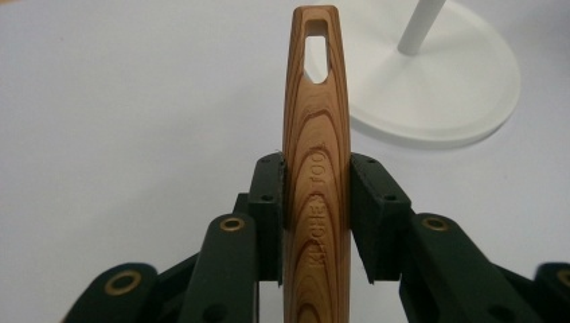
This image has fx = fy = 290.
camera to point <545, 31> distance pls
Point <545, 31> sits about 31.9 cm away.
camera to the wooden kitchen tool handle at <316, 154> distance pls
The wooden kitchen tool handle at <316, 154> sits about 9.3 cm away.
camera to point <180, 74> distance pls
Point <180, 74> sits about 25.6 cm away.
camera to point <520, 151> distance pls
Point <520, 151> sits about 23.9 cm away.
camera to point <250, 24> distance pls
Point <250, 24> sits about 29.8 cm away.
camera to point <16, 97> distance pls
Point <16, 97> sits about 23.4 cm away.
